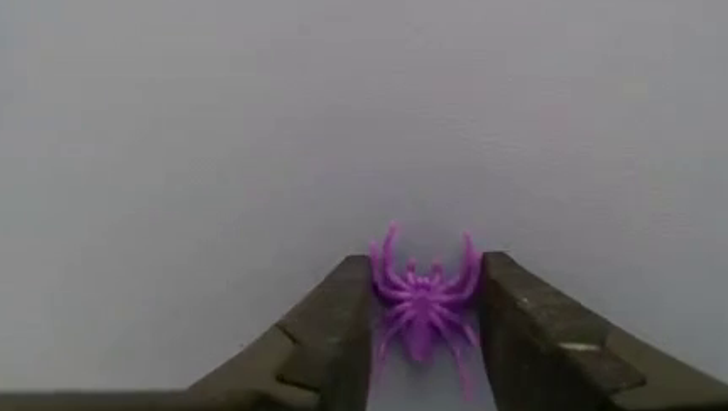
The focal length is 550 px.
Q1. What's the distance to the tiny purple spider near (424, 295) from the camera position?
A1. 10.1 centimetres

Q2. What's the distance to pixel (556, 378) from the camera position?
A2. 7.2 centimetres

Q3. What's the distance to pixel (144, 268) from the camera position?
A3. 10.8 centimetres

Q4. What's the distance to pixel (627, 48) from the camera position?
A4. 9.9 centimetres

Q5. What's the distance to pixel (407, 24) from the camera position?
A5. 10.3 centimetres

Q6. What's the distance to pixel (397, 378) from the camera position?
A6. 10.3 centimetres

